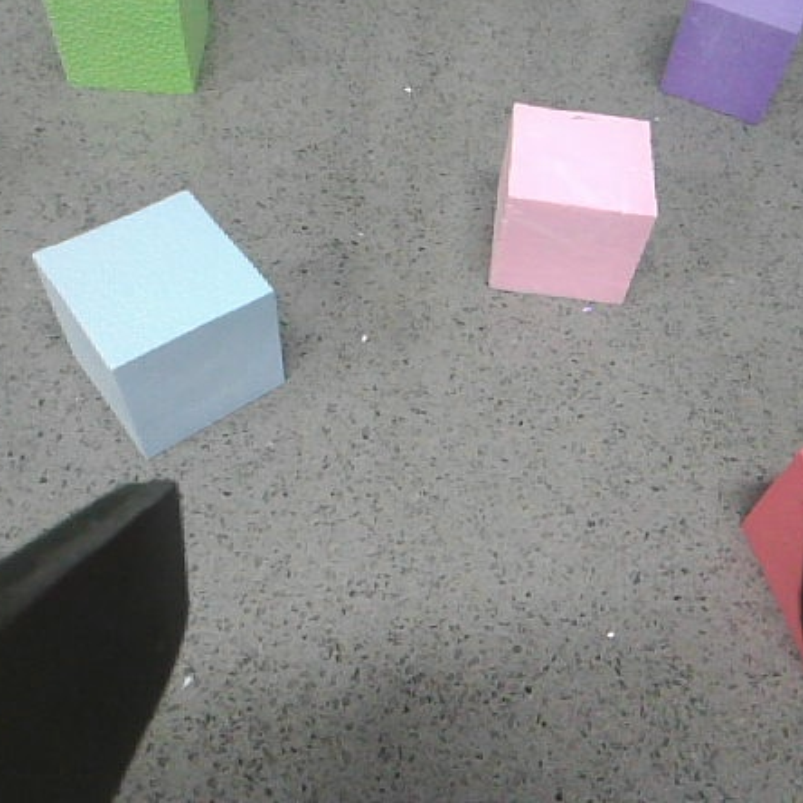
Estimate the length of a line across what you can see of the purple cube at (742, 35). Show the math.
True span ~ 5.9 cm
Edge pixels: (684, 14), (790, 54)
Span in pixels = sqrt((790 - 684)**2 + (54 - 14)**2) = 113 px
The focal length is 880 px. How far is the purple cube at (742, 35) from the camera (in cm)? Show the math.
Depth = focal length * true span / span in pixels = 880 * 5.9 / 113 = 45.9 cm
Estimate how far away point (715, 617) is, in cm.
32.5
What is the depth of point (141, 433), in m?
0.32
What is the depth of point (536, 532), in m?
0.34
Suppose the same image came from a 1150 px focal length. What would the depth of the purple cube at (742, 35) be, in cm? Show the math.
Depth = focal length * true span / span in pixels = 1150 * 5.9 / 113 = 60.0 cm
